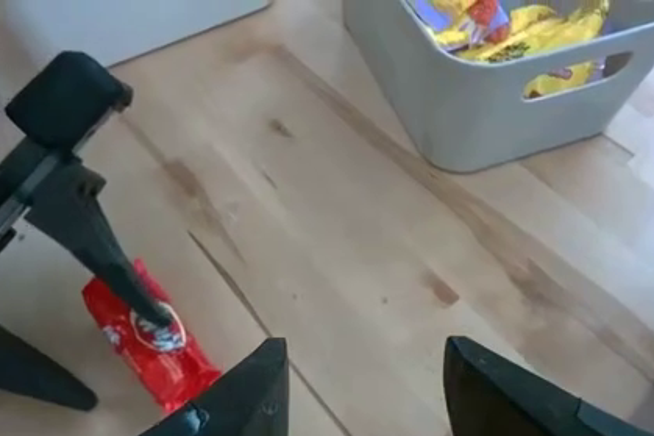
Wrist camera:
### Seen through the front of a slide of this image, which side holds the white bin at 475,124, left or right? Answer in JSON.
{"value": "right"}

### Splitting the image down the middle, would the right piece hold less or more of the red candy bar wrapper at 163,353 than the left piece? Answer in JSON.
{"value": "less"}

